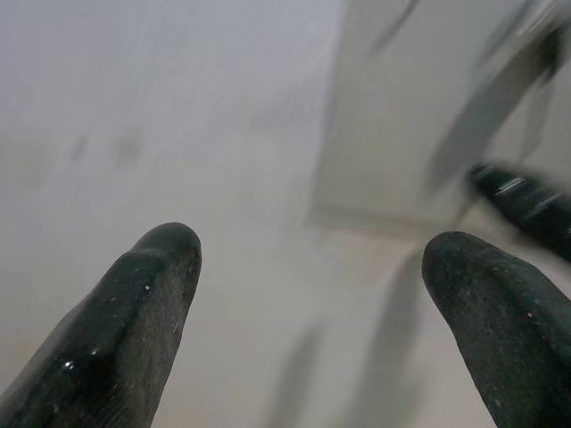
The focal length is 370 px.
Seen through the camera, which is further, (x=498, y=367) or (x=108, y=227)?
(x=108, y=227)

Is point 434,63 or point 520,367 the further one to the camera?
point 434,63

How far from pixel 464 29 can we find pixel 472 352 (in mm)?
207

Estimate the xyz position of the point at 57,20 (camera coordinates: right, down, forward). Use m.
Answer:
(-0.155, -0.128, 0.239)

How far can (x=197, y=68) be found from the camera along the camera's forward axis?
241 millimetres

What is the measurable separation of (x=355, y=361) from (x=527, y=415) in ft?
0.865

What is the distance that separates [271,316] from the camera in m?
0.302

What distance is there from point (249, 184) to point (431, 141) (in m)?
0.129

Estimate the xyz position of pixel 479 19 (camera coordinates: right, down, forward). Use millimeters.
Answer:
(113, -116, 214)

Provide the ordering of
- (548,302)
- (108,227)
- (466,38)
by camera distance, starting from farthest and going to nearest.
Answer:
(108,227), (466,38), (548,302)

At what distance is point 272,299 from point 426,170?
15.5 centimetres

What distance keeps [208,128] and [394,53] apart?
0.133 meters

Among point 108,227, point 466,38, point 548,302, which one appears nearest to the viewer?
point 548,302

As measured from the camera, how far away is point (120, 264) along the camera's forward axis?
73 millimetres

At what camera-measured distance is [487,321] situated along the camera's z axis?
74mm

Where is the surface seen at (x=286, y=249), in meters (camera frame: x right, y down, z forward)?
(-0.002, 0.028, 0.280)

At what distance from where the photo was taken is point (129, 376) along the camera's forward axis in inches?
2.39

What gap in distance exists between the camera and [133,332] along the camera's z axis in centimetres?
6.0

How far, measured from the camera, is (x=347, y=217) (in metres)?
0.266

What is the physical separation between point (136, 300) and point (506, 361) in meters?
0.070

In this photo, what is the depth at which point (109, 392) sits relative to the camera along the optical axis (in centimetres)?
5.6

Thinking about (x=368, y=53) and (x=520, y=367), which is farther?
(x=368, y=53)

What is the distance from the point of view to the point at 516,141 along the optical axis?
9.23 inches
